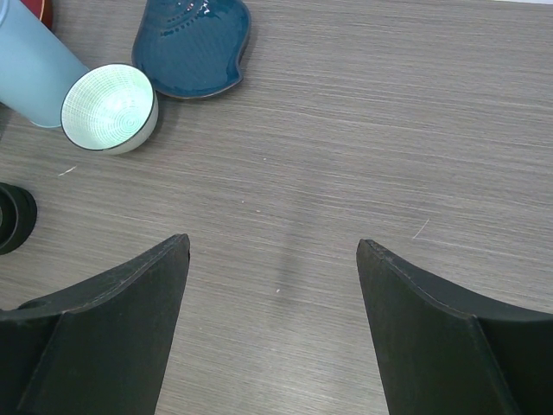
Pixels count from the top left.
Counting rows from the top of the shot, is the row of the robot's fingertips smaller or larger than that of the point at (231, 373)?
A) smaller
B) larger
A
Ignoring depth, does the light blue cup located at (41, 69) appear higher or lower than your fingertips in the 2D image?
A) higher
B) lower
A
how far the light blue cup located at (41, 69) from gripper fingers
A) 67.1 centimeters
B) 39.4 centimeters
B
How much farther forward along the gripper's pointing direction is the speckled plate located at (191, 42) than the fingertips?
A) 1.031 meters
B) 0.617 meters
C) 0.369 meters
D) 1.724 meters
C
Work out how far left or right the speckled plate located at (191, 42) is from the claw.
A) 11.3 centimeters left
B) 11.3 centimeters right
A
